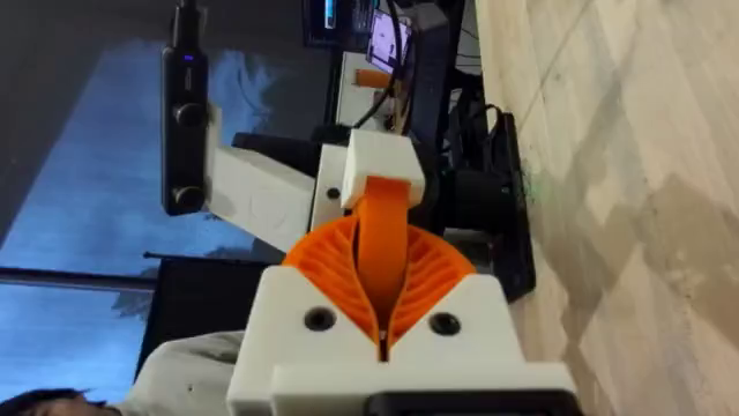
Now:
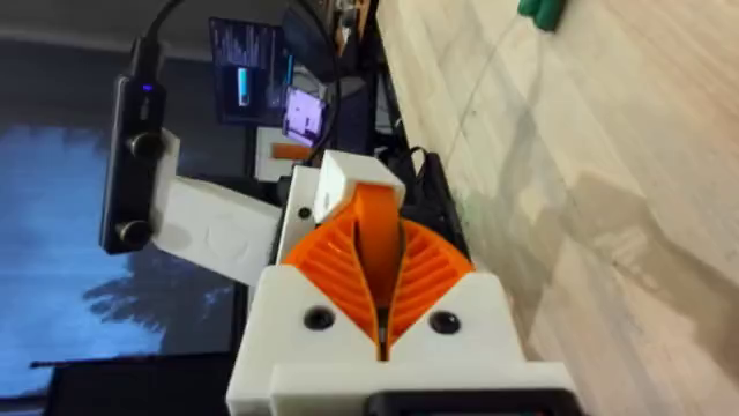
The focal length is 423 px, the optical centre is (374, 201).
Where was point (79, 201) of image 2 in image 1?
hidden
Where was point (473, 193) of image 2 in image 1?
[544, 169]
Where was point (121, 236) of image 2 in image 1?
[177, 199]
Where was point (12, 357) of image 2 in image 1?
[131, 249]
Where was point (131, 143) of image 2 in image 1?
[176, 114]
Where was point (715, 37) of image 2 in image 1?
out of view
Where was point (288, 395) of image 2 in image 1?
on the gripper
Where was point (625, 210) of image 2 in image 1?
[713, 237]
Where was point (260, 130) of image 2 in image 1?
[345, 54]
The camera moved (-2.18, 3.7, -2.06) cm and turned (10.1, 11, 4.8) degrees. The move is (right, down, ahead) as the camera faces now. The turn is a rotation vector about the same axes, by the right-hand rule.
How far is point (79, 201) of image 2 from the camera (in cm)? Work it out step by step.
Match in image 1: hidden, so can't triangulate
Depth by eye ~ 198.2 cm
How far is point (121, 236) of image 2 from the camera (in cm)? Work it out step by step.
Match in image 1: (177, 199)
Lens distortion: small
Corrected for the turn = (177, 199) rotated by (-10.1, -11, -4.8) degrees = (66, 302)
Disparity in y = 302 - 236 = 66 px
Pixels from centre = 302 - 201 = 101 px
Depth = (focal length * move down - pixels from centre * move ahead) / disparity = (423 * 3.7 - 101 * (-2.06)) / 66 = (1565.1 - (-208.06)) / 66 = 1773.16 / 66 = 26.9 cm
